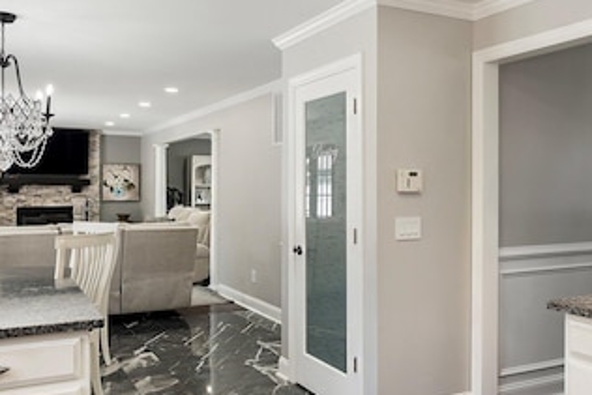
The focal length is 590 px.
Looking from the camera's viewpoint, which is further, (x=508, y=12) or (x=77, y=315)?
(x=508, y=12)

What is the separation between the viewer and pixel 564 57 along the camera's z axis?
153 inches

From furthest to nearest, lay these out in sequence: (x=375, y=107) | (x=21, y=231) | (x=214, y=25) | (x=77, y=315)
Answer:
(x=21, y=231)
(x=214, y=25)
(x=375, y=107)
(x=77, y=315)

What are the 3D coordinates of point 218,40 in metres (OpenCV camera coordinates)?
(-0.57, -1.15, 4.40)

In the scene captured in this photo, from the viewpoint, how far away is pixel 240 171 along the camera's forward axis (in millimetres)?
6943

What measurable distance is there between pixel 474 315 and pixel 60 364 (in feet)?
7.97

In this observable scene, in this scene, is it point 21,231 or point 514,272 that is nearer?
point 514,272

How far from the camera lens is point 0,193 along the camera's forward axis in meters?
10.2

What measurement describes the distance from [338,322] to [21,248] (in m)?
3.13

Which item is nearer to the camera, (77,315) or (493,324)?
(77,315)

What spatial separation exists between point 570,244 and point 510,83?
115 cm

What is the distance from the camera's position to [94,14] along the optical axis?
3760mm

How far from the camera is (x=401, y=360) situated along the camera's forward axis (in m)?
3.29

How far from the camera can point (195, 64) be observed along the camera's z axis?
527 centimetres

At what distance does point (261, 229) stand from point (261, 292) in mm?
698

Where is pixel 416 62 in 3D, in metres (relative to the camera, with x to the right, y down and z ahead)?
(0.68, -0.76, 3.36)

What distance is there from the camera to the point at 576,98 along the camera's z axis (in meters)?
3.93

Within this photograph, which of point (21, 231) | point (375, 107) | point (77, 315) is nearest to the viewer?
point (77, 315)

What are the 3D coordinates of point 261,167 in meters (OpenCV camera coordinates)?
(-0.38, -0.32, 6.45)

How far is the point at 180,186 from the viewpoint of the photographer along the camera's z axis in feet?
37.7

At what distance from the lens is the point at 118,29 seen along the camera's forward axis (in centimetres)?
410

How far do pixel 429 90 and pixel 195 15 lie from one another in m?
1.55

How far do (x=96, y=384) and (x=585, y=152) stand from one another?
3426mm
